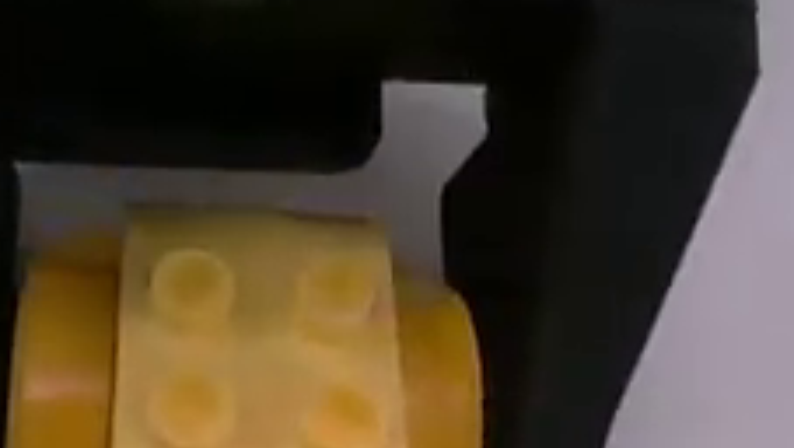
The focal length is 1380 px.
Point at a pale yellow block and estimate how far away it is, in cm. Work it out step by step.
Pixel: (260, 439)
Opposite edges: (117, 390), (403, 390)
Apparent size = 403 - 117 = 286 px
Actual size: about 3.1 cm
Distance from the camera = focal length * actual size / apparent size = 1380 * 3.1 / 286 = 15.0 cm
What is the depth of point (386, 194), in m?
0.219
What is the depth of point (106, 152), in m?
0.187
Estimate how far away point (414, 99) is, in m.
0.232
